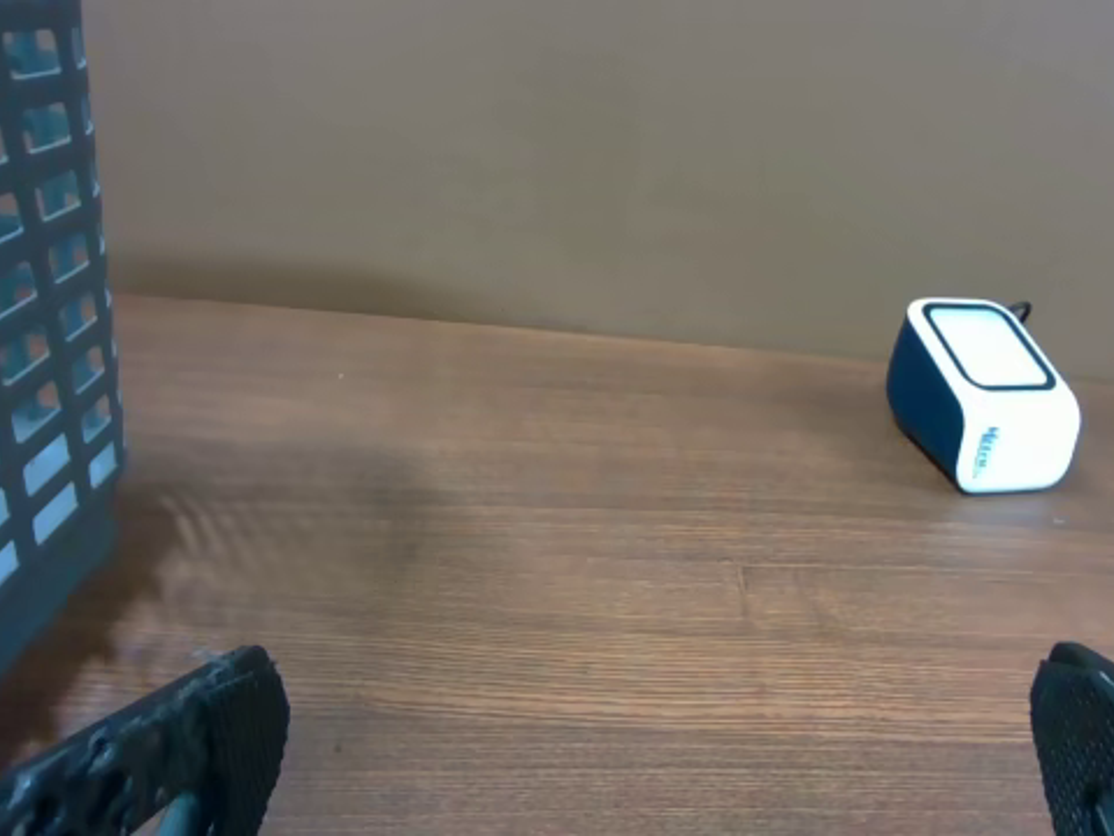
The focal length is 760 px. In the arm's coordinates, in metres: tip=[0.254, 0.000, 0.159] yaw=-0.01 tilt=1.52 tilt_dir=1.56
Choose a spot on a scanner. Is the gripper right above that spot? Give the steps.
Scanner: at (987, 398)
Going straight down, the gripper lands: below the picture
Offset right in the picture ≈ 0.211 m
Offset up in the picture ≈ 0.342 m
Picture right, in the arm's axes = (cos(yaw), sin(yaw)) = (cos(-0.01), sin(-0.01)) = (1.000, -0.010)
Picture up, in the arm's axes = (-sin(yaw), cos(yaw)) = (0.010, 1.000)
Move = offset right × picture right + offset up × picture up = 0.211 × (1.000, -0.010) + 0.342 × (0.010, 1.000) = (0.214, 0.340) m
New position = tip + move = (0.254, 0.000) + (0.214, 0.340) = (0.468, 0.340) m
Length of the move = √(0.214² + 0.340²) = 0.402 m
Lined up (within 0.02 m)? 0.402 ≥ 0.02, so no
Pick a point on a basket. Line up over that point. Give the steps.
Basket: at (1, 349)
Going straight down, the gripper lands: below the picture
Offset right in the picture ≈ -0.215 m
Offset up in the picture ≈ 0.158 m
Picture right, in the arm's axes = (cos(yaw), sin(yaw)) = (cos(-0.01), sin(-0.01)) = (1.000, -0.010)
Picture up, in the arm's axes = (-sin(yaw), cos(yaw)) = (0.010, 1.000)
Move = offset right × picture right + offset up × picture up = -0.215 × (1.000, -0.010) + 0.158 × (0.010, 1.000) = (-0.213, 0.160) m
New position = tip + move = (0.254, 0.000) + (-0.213, 0.160) = (0.041, 0.160) m
Length of the move = √((-0.213)² + 0.160²) = 0.266 m
Lined up already (within 0.02 m)? 0.266 ≥ 0.02, so no
